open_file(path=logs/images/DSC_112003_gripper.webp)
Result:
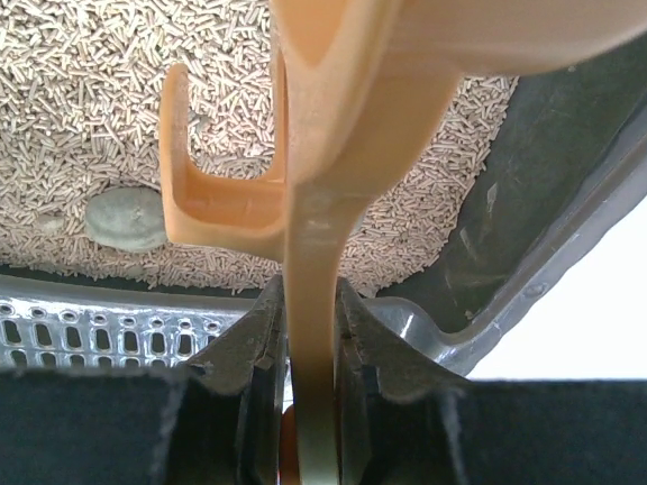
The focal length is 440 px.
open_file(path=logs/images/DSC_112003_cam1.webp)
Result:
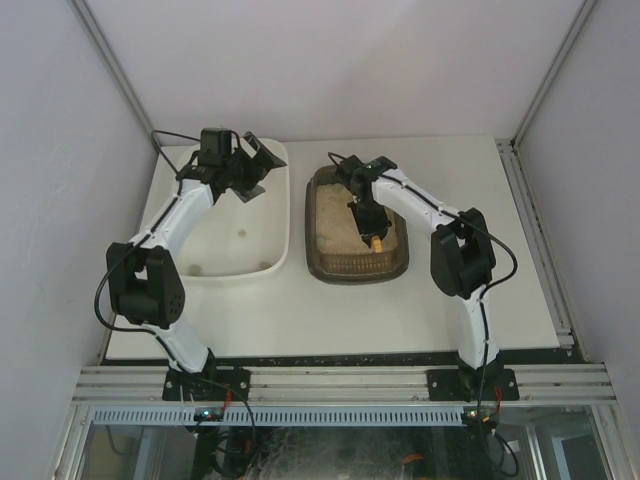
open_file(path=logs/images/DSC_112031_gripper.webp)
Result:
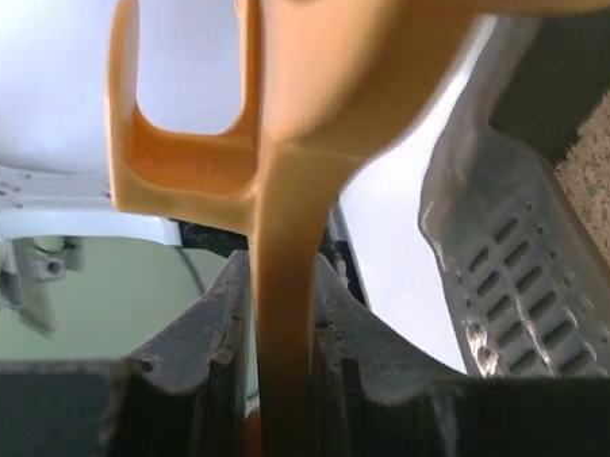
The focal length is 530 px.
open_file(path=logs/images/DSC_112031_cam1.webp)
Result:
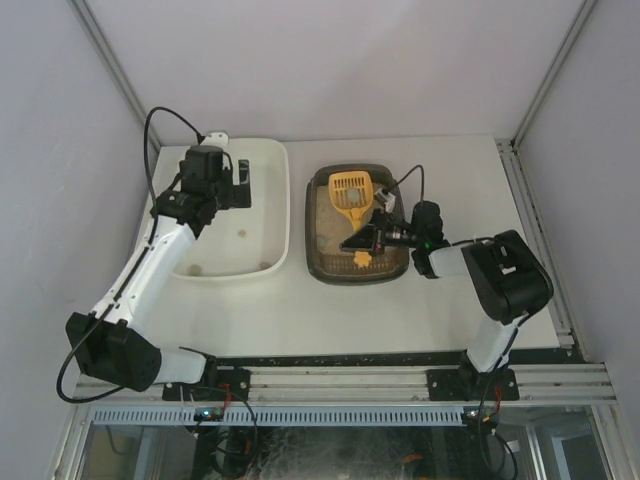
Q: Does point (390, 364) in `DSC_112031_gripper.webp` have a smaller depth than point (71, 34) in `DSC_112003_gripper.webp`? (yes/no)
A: yes
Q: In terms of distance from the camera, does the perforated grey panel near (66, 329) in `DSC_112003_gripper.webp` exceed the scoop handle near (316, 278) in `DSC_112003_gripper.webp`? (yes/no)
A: yes
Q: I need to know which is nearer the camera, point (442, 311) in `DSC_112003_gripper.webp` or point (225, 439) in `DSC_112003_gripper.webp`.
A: point (225, 439) in `DSC_112003_gripper.webp`
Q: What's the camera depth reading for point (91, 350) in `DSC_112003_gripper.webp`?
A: 16.5 cm
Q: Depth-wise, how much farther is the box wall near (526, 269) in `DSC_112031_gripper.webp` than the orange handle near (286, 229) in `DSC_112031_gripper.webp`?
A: 9.6 cm
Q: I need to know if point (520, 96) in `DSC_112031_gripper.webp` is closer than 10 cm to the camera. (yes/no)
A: no
